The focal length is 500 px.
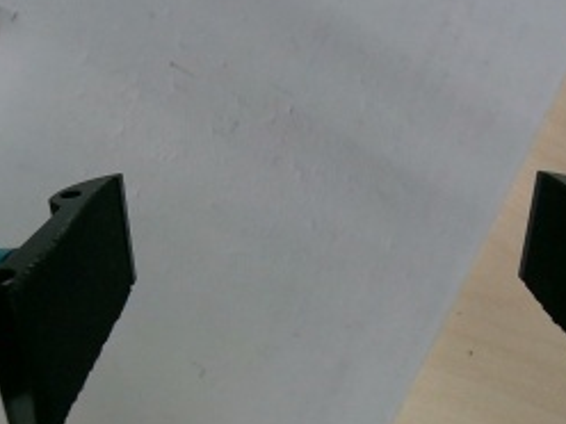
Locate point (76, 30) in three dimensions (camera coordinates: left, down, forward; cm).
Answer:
(10.6, -9.3, 25.0)

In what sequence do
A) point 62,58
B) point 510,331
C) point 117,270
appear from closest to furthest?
point 117,270 < point 62,58 < point 510,331

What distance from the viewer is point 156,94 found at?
0.829 feet

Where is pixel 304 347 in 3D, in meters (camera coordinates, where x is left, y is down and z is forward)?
(-0.011, 0.071, 0.261)

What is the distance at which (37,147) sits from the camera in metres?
0.253

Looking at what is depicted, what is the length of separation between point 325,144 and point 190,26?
9.2cm

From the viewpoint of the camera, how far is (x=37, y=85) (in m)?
0.251

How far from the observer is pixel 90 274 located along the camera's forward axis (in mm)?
84

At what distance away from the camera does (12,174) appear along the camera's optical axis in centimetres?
25.3

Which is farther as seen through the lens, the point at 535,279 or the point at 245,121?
the point at 245,121

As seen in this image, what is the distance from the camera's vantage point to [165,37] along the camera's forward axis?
251mm

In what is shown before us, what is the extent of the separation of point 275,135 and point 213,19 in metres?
0.067

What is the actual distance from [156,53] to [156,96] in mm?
22

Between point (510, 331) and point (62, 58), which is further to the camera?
point (510, 331)

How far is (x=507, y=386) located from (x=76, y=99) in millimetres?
279

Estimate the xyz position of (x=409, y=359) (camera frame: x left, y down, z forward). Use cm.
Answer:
(-6.6, 7.7, 26.2)

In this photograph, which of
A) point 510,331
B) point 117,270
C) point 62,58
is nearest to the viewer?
point 117,270

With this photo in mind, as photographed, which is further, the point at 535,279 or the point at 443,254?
the point at 443,254

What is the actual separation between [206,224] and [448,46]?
15.5 centimetres

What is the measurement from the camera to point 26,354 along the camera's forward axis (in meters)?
0.066

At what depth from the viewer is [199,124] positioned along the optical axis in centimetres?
25.4

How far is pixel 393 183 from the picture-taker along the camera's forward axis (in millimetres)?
257

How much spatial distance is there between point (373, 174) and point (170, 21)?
131 mm
